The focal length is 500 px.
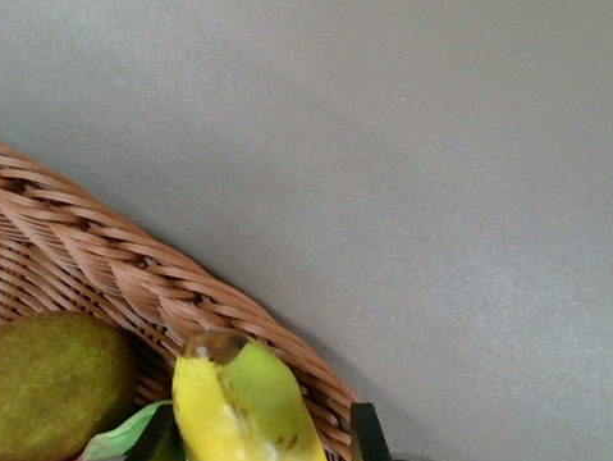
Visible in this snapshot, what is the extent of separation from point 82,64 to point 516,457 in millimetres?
272

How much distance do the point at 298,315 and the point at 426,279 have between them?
6.1 centimetres

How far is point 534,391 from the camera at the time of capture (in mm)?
223

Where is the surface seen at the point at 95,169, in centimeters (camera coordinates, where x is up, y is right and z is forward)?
(2.9, -9.9, 23.2)

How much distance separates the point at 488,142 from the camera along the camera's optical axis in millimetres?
226

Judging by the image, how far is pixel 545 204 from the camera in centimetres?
22.5

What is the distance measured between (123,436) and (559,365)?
0.189 meters

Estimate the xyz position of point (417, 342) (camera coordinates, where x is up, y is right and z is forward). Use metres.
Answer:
(-0.051, 0.051, 0.225)

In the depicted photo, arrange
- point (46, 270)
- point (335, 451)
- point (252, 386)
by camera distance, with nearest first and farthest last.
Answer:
1. point (252, 386)
2. point (335, 451)
3. point (46, 270)

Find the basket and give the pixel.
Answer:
[78,259]

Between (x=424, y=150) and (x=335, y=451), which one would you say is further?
(x=424, y=150)

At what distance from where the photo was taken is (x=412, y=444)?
0.737 ft

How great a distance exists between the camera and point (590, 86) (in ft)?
0.738

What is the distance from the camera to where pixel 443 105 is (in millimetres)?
227

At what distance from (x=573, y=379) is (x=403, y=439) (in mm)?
82

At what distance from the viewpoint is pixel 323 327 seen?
0.227 meters

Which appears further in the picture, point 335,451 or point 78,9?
point 78,9

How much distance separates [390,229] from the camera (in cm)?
22.7
